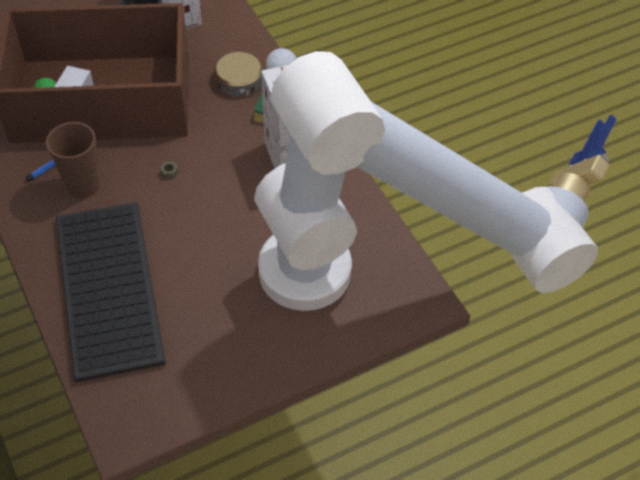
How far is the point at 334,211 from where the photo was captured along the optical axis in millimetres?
1431

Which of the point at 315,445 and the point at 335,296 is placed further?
the point at 315,445

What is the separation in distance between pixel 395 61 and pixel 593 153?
57.82 inches

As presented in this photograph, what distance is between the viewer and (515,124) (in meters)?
2.857

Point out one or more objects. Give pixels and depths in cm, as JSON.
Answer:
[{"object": "nut", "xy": [170, 173], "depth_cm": 170.2}, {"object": "cup", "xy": [78, 167], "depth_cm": 161.4}]

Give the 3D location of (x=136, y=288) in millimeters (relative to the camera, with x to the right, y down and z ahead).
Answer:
(-275, 73, 1562)

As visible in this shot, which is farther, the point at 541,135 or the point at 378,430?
the point at 541,135

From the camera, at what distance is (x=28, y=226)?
1651 millimetres

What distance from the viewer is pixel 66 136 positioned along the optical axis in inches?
64.87

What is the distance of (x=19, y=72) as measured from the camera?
1.821 meters

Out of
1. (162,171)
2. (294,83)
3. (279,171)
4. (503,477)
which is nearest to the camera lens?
(294,83)

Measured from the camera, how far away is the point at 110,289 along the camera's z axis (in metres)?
1.561

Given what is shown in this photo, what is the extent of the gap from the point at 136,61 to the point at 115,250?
429mm

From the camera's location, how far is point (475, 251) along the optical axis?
2.597 metres

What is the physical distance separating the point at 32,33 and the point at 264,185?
61.2 centimetres

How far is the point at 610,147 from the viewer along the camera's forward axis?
2.811 m

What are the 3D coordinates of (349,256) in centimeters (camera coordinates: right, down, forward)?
(4.5, 2.5, 158.3)

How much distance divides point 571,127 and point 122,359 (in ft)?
5.716
